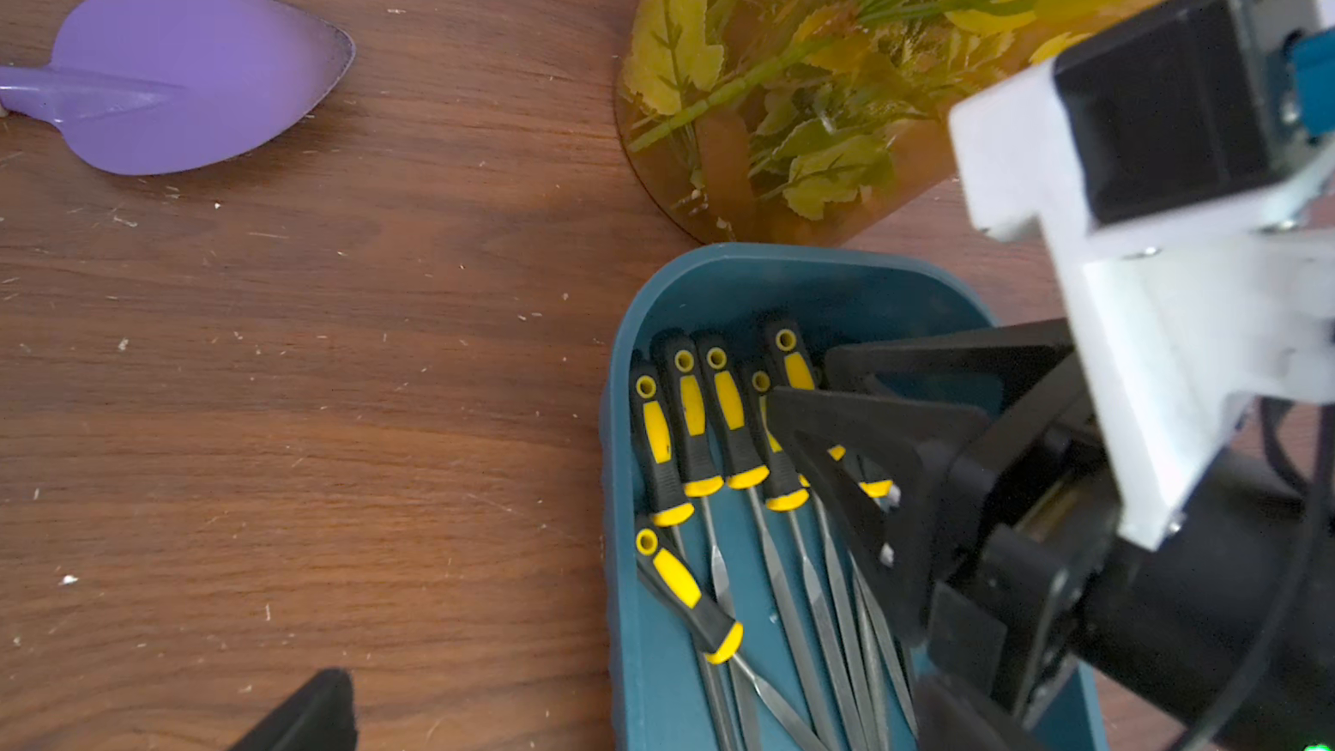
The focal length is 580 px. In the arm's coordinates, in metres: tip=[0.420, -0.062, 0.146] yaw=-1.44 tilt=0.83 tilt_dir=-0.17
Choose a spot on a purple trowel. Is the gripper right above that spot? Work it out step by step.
Purple trowel: at (183, 72)
Where the gripper would land: (517, 609)
Offset right in the image ≈ -0.138 m
Offset up in the image ≈ 0.182 m
Image right, in the arm's axes = (cos(yaw), sin(yaw)) = (cos(-1.44), sin(-1.44)) = (0.130, -0.991)
Image up, in the arm's axes = (-sin(yaw), cos(yaw)) = (0.991, 0.130)
Move = offset right × image right + offset up × image up = -0.138 × (0.130, -0.991) + 0.182 × (0.991, 0.130) = (0.162, 0.160) m
New position = tip + move = (0.420, -0.062) + (0.162, 0.160) = (0.582, 0.098) m
Length of the move = √(0.162² + 0.160²) = 0.228 m
Lined up (within 0.02 m)? 0.228 ≥ 0.02, so no
